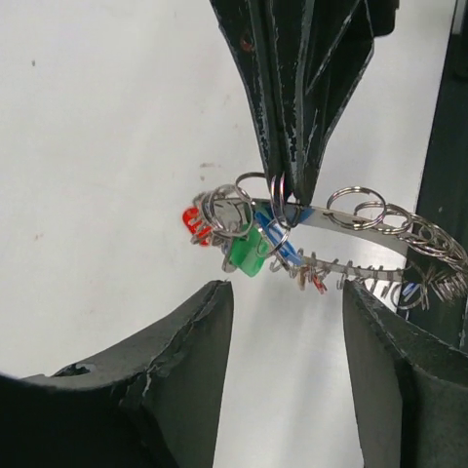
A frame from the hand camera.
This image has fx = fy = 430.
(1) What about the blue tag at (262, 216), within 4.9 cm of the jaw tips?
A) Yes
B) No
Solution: A
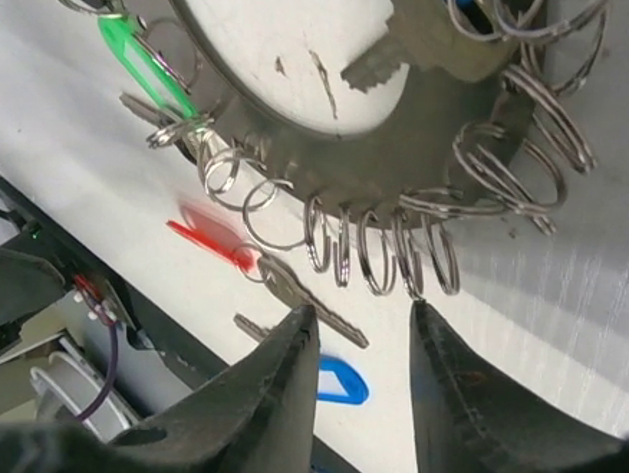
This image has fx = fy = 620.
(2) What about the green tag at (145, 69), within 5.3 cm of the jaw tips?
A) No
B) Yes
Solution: A
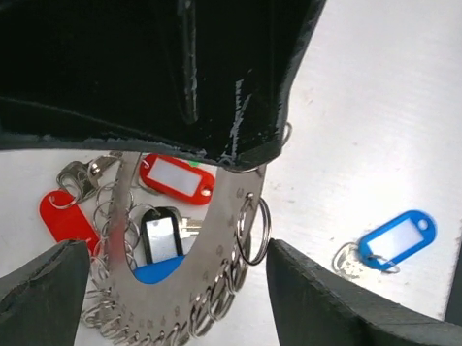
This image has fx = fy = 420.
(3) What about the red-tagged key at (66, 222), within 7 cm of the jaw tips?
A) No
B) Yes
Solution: A
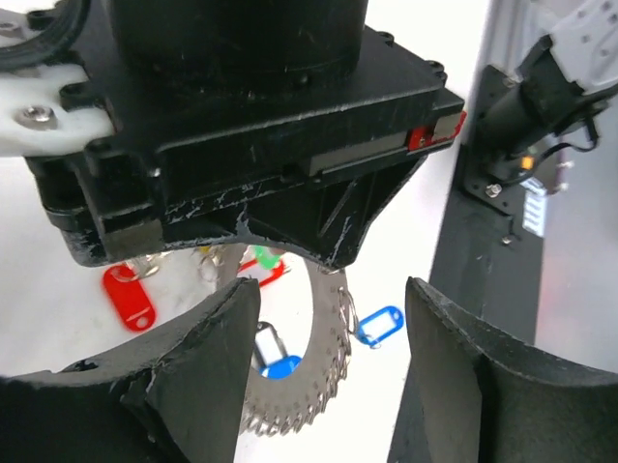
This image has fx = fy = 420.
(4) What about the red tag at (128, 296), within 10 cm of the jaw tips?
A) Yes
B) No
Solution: B
